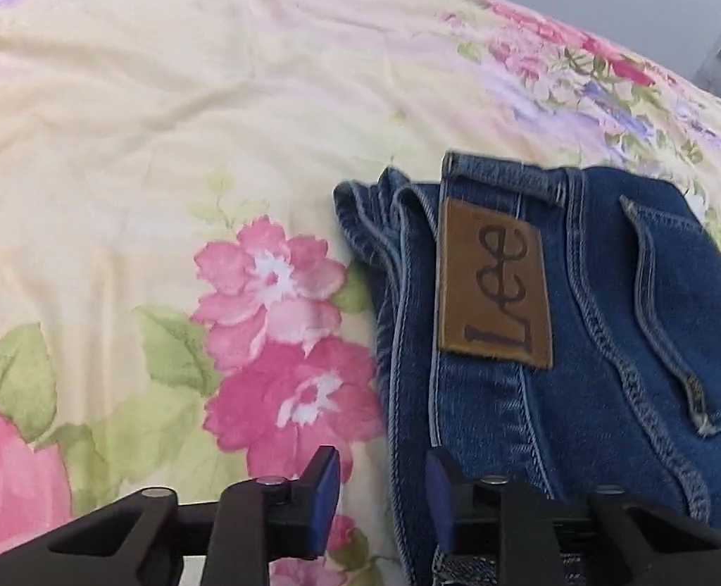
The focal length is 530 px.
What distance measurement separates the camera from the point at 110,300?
0.681 ft

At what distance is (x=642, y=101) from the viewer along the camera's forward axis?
22.04 inches

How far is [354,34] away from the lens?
1.437 ft

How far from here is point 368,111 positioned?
359 millimetres

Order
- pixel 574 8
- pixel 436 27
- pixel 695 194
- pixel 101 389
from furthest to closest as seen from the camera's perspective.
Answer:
pixel 574 8 → pixel 436 27 → pixel 695 194 → pixel 101 389

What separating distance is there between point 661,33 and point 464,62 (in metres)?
1.82

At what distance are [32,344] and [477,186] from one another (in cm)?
21.3

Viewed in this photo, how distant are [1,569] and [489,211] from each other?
0.770ft

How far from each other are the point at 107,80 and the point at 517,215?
0.897 feet

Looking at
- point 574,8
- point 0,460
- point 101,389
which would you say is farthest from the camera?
point 574,8

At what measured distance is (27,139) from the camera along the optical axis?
252 millimetres

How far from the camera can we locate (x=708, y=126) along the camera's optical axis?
23.60 inches

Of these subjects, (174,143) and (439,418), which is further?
(174,143)

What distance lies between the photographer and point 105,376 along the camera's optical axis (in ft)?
0.61

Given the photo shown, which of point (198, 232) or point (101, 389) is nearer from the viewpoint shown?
point (101, 389)

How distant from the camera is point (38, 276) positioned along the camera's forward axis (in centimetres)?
20.4

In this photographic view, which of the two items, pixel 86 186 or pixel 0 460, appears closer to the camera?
pixel 0 460

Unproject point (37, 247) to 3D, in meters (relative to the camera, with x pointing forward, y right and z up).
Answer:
(0.213, -0.151, 0.024)

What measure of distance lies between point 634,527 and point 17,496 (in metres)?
0.18

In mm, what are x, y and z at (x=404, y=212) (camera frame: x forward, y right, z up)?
(246, 20, 38)

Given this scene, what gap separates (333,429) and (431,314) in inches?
2.42

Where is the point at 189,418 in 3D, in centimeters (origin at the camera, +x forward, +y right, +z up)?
(18.5, -6.4, -4.6)

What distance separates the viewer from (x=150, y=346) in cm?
20.0
